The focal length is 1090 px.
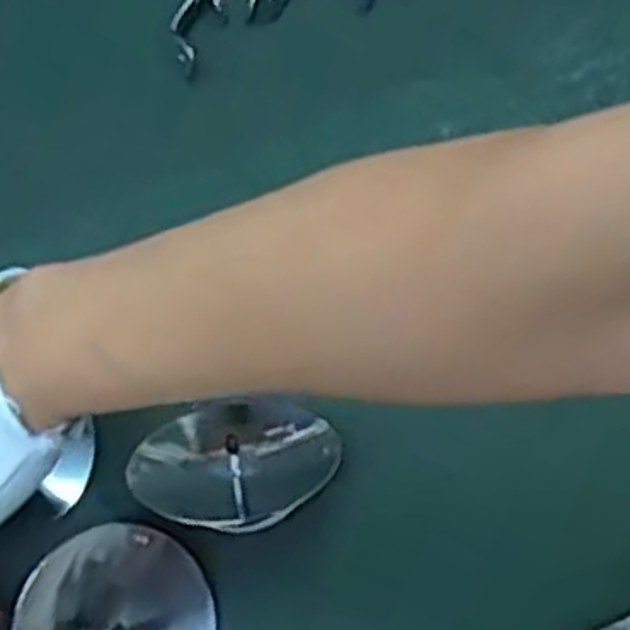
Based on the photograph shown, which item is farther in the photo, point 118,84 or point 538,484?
point 118,84

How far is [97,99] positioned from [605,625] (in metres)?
0.34

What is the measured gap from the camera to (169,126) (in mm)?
530

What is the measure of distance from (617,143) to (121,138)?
0.32 meters

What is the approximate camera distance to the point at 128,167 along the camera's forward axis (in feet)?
1.72

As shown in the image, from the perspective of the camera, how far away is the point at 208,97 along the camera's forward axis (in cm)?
53.3

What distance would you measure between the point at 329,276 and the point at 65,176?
27.1 cm

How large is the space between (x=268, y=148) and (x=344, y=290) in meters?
0.25

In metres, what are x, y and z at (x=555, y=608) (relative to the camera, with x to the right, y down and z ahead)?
(0.102, 0.124, 0.454)

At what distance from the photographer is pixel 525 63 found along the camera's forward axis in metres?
0.54

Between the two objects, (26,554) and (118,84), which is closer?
(26,554)

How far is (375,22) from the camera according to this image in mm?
547

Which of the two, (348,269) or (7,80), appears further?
(7,80)

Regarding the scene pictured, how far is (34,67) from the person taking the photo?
54.5 centimetres

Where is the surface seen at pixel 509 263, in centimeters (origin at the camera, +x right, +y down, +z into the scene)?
(4.7, -1.3, 26.3)

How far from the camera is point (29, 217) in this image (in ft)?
1.70

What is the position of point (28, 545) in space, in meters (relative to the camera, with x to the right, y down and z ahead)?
(-0.123, 0.099, 0.464)

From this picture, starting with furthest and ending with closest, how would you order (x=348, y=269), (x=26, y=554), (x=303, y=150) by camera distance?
(x=303, y=150) → (x=26, y=554) → (x=348, y=269)

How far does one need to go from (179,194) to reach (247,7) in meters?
0.11

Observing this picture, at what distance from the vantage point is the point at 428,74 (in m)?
0.54

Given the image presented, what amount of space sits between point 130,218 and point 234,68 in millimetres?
92

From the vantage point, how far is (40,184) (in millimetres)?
525

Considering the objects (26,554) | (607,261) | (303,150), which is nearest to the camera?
(607,261)
